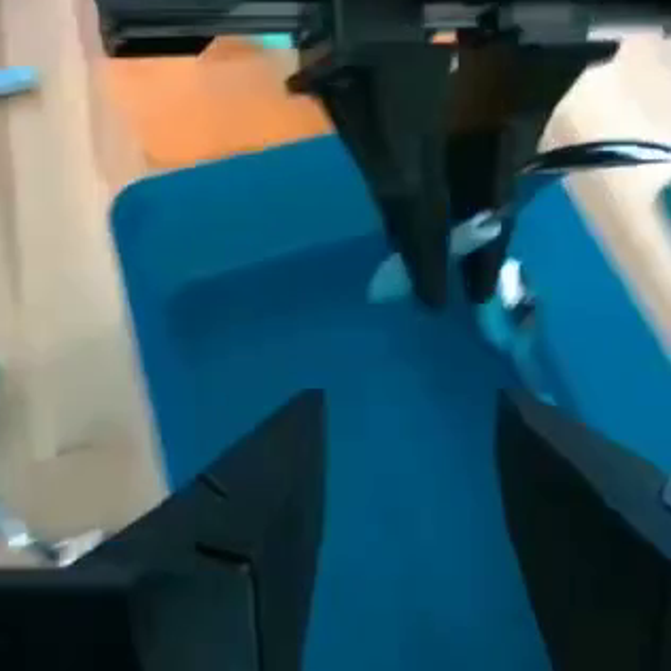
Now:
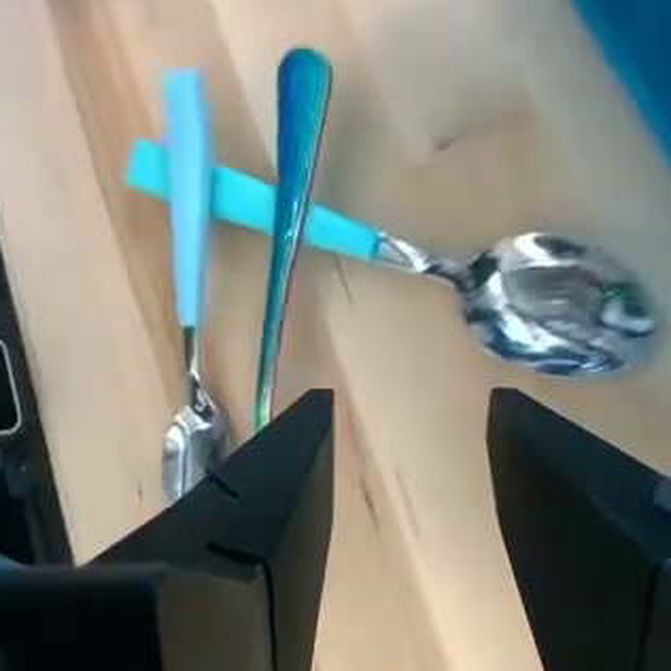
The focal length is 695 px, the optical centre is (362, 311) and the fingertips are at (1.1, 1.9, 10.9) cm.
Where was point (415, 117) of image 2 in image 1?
[49, 426]
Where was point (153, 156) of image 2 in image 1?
out of view
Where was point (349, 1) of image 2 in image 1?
[32, 327]
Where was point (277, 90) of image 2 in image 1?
out of view
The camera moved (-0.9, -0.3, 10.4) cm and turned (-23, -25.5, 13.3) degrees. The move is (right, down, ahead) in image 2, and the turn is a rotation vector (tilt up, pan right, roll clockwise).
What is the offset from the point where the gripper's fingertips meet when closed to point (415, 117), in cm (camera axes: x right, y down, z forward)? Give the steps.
In image 1: (49, 426)
Lens distortion: small
Without the rotation = (49, 426) rotated by (23, 25.5, -13.3) degrees = (378, 172)
Parallax in y = 172 − 117 = 55 px
Pixels from centre = 172 − 311 = -139 px
Depth = (focal length × move down − pixels from centre × move ahead) / parallax = (695 × (-0.3) − (-139) × 10.4) / 55 = (-208.5 − (-1445.6)) / 55 = 1237.1 / 55 = 22.5 cm
Right of the camera = (x − centre x) × depth / focal length = (415 − 362) × 22.5 / 695 = 1.7 cm
Down from the camera = (y − centre y) × depth / focal length = (117 − 311) × 22.5 / 695 = -6.3 cm
From the fingertips = (right, down, depth) − fingertips = (1.7, -6.3, 22.5) − (1.1, 1.9, 10.9) = (0.6, -8.2, 11.6) cm
Would closing now pinch that exact spot? no
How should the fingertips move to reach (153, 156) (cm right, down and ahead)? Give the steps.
In image 1: out of view, so can't triangulate
Depth ≈ 25.5 cm
Right of the camera = (x − centre x) × depth / focal length = (153 − 362) × 25.5 / 695 = -7.7 cm
Down from the camera = (y − centre y) × depth / focal length = (156 − 311) × 25.5 / 695 = -5.7 cm
From the fingertips = (right, down, depth) − fingertips = (-7.7, -5.7, 25.5) − (1.1, 1.9, 10.9) = (-8.8, -7.6, 14.6) cm
Would closing now pinch that exact spot? no
